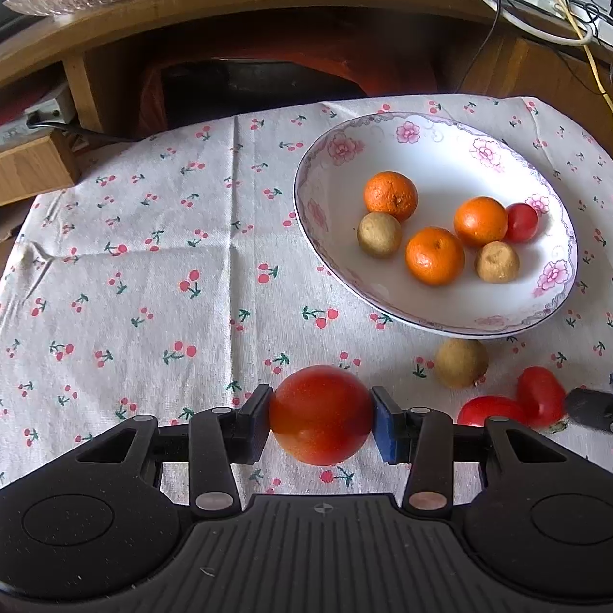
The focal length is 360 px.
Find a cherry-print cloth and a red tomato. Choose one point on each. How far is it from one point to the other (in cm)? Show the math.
Cherry-print cloth: pixel (164, 286), depth: about 20.1 cm
Red tomato: pixel (320, 408), depth: about 12.3 cm
Difference across the image: about 10.5 cm
Depth difference = 20.1 - 12.3 = 7.8 cm
Total distance = sqrt(difference across the image^2 + depth difference^2) = sqrt(10.5^2 + 7.8^2) = 13.1 cm
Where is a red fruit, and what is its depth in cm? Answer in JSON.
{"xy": [478, 408], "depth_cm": 15.5}
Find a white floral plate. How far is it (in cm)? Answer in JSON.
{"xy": [451, 161], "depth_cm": 24.9}
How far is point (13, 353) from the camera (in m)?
0.170
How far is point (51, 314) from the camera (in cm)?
18.7
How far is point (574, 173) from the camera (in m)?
0.274
